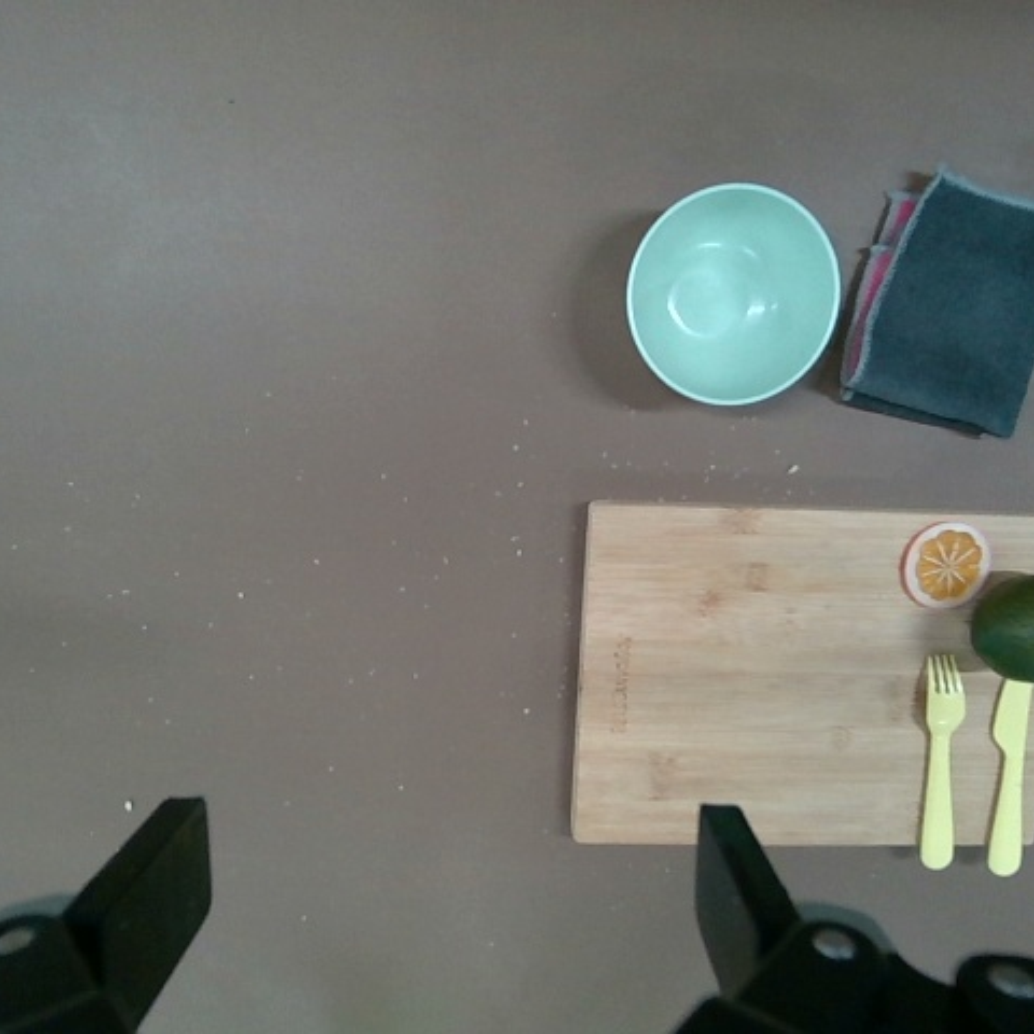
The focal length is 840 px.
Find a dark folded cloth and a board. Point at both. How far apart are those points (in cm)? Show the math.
Dark folded cloth: pixel (961, 302), depth ≈ 49.9 cm
Board: pixel (770, 668), depth ≈ 54.7 cm
Offset across the image ≈ 25.0 cm
Depth offset = 54.7 - 49.9 = 4.8 cm
Total distance = sqrt(offset across the image^2 + depth offset^2) = sqrt(25.0^2 + 4.8^2) = 25.5 cm
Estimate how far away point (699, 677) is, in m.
0.547
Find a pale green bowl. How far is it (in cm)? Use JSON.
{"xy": [735, 294], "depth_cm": 49.7}
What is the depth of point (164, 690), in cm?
55.5
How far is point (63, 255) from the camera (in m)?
0.496
